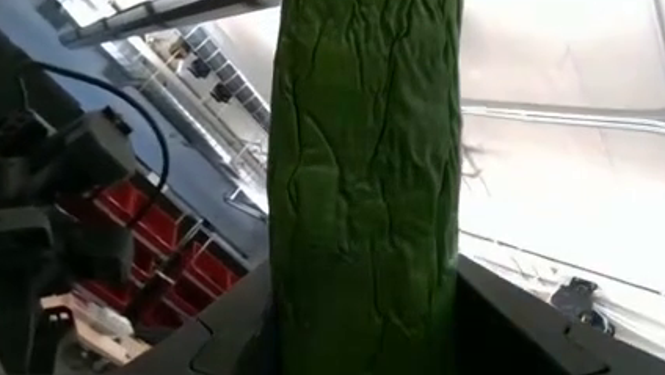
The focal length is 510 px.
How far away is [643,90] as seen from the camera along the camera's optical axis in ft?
7.622

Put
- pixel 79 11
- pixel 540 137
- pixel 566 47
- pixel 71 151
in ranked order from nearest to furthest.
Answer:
1. pixel 71 151
2. pixel 566 47
3. pixel 540 137
4. pixel 79 11

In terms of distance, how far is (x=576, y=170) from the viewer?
2997mm

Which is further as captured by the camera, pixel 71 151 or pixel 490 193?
pixel 490 193

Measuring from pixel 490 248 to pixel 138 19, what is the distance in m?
3.283

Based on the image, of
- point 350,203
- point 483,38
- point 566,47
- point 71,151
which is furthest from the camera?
point 483,38

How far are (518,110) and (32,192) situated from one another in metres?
2.877

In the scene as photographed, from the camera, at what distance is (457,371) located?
0.306 feet

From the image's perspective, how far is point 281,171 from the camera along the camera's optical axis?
3.20 inches

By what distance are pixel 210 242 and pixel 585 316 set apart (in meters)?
3.393

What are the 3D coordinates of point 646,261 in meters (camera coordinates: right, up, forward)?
(1.959, -0.460, 3.219)

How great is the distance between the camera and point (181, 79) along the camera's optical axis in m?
4.706

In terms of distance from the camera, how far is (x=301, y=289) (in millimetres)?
81

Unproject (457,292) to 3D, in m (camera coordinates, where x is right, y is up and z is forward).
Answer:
(0.022, -0.019, 0.090)

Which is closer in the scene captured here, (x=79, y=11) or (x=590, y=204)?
(x=590, y=204)

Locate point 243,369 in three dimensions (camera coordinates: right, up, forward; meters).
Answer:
(-0.011, -0.023, 0.064)

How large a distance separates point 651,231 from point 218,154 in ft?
12.160

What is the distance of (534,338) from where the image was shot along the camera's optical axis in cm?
6.9

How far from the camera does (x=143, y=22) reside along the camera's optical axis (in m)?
3.201

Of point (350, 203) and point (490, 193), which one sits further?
point (490, 193)

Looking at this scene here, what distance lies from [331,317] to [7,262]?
0.336 meters

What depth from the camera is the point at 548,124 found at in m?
2.871

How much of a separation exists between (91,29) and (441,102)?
464.5 cm
